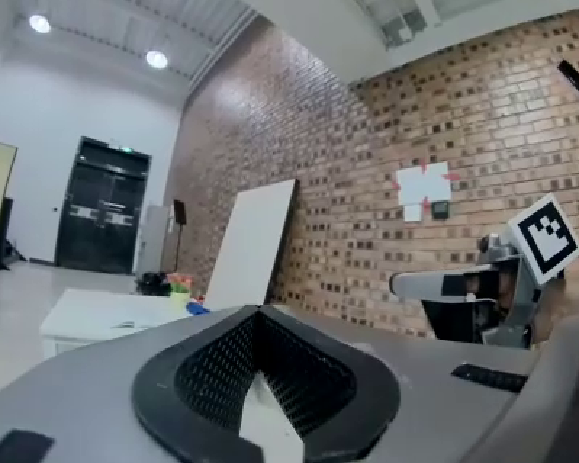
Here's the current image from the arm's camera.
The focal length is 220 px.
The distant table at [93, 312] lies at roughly 0.75 m from the camera.
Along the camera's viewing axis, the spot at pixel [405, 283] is 0.25 m out.
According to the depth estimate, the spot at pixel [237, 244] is 2.09 m from the camera.
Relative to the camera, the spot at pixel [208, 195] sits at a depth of 3.17 m.
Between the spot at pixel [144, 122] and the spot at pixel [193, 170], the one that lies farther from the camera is the spot at pixel [144, 122].
